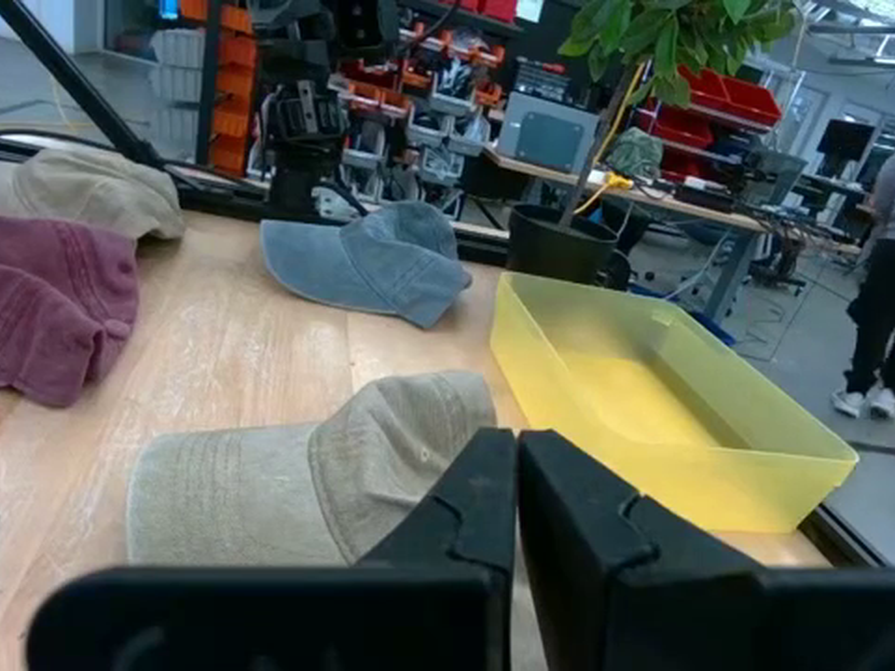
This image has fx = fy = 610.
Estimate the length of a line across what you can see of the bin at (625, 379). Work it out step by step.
True size ≈ 27.6 cm
Edge pixels: (497, 302), (823, 497)
Apparent size = √((823 - 497)² + (497 - 302)²) = 380 px
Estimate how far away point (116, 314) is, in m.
0.427
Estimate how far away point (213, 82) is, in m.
2.523
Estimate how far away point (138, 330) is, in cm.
42.6
